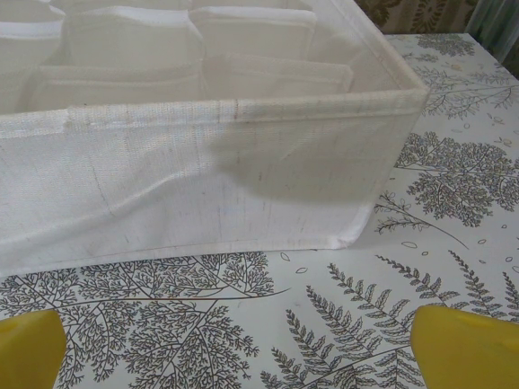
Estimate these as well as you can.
Relative to the gripper, the white divider box at 83,183 is on the left.
Measured in the wrist cam image, the white divider box at 83,183's vertical distance from the end effector's aim line is 15 mm up.
Only counting the approach direction, the white divider box at 83,183 is forward of the fingertip plane by 60 mm.
